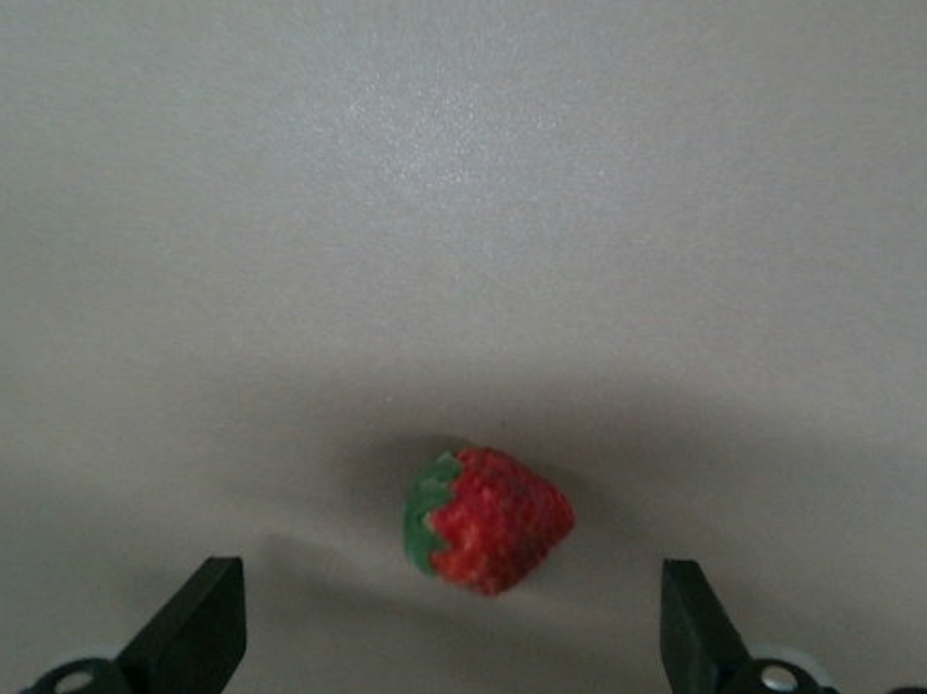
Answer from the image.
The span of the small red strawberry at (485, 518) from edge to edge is 3.3 centimeters.
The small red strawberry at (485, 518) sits 14.7 centimeters from the camera.
